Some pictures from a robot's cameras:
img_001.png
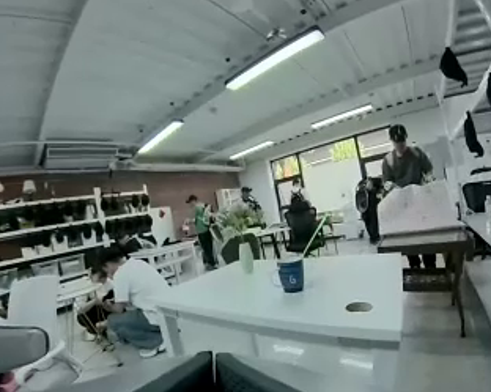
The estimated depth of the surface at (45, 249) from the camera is 3.48 m.
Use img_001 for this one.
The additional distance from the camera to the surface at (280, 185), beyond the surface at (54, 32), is 4.56 m.
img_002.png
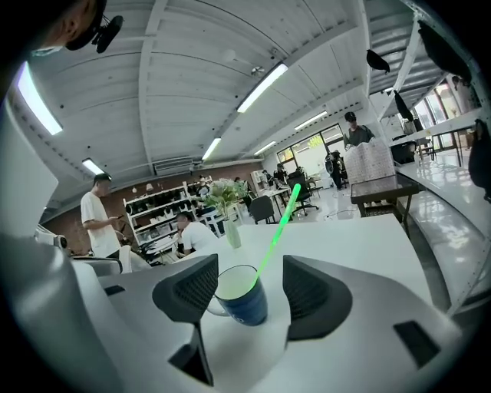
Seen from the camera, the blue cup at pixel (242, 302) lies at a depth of 0.15 m.
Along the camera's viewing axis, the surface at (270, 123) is 4.19 m out.
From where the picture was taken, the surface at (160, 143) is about 2.88 m away.
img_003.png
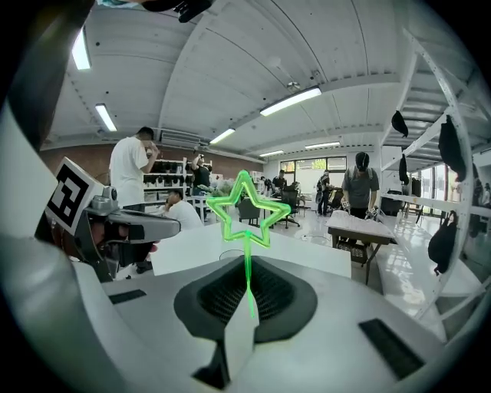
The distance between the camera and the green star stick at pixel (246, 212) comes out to 2.51 m.
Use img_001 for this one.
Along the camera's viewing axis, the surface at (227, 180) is 7.05 m out.
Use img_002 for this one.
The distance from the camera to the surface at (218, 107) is 2.54 m.
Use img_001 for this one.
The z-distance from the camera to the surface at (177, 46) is 2.80 m.
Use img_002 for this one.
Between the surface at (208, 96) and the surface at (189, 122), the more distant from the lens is the surface at (189, 122).
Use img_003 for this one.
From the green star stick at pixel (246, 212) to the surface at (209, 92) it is 2.95 m.
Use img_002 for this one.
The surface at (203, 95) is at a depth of 1.96 m.
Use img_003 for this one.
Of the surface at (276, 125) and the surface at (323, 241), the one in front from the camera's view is the surface at (323, 241).
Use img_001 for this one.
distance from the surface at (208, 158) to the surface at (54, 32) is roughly 4.66 m
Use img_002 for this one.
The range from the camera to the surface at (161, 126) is 2.30 m.
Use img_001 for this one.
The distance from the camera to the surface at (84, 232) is 4.11 m.
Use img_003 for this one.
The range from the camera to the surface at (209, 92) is 2.09 m.
